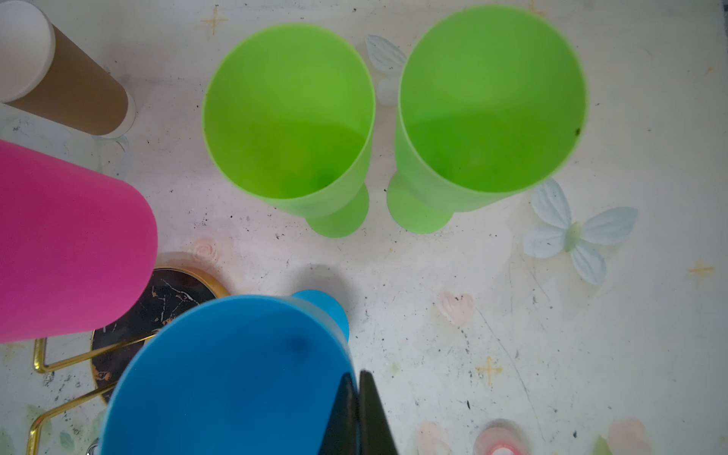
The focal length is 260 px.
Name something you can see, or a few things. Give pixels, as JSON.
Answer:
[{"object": "green glasses", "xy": [289, 114]}]

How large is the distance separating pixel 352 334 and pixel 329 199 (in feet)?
0.587

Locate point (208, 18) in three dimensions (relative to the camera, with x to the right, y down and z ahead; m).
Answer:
(-0.183, -0.258, 0.316)

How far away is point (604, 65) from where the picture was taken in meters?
0.279

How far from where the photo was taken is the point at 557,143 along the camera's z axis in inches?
4.75

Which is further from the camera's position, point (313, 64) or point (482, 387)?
point (482, 387)

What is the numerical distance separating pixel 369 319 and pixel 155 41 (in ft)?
1.348

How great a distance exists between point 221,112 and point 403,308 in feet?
0.733

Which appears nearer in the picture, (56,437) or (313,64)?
(313,64)

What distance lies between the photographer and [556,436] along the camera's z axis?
0.249 meters

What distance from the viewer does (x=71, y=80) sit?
0.781 feet

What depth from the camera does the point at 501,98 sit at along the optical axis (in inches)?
6.16

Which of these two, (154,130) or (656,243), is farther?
(154,130)

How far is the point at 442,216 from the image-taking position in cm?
27.3

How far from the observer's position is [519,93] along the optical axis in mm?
144

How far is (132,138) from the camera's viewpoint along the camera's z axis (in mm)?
307

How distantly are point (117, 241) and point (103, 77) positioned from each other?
0.268 m

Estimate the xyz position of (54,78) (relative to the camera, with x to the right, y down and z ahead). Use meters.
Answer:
(-0.266, -0.135, 0.225)
